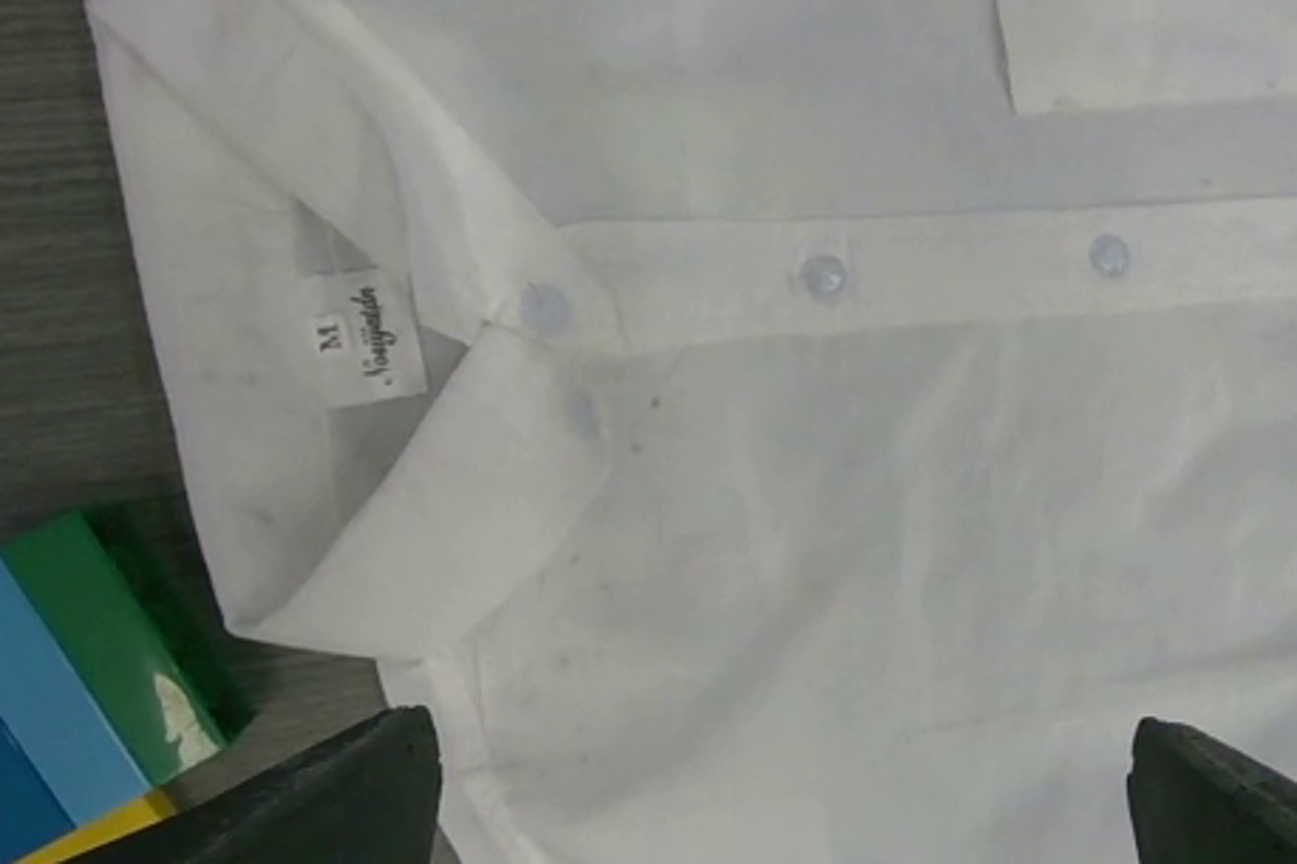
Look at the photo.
Operator: Find the true width of the green block at (114, 610).
A. 0.8 centimeters
B. 1.5 centimeters
C. 2.9 centimeters
Robot: C. 2.9 centimeters
Operator: Report the longest visible dimension of the green block at (114, 610).
A. 6.2 centimeters
B. 3.8 centimeters
Robot: A. 6.2 centimeters
Operator: Who is nearer to the camera, the green block at (114, 610) or the button at (1114, 256)?
A. the button
B. the green block
Robot: B. the green block
Operator: I'm wondering how far the green block at (114, 610) is from the button at (1114, 256).
A. 27.5 centimeters
B. 44.5 centimeters
Robot: A. 27.5 centimeters
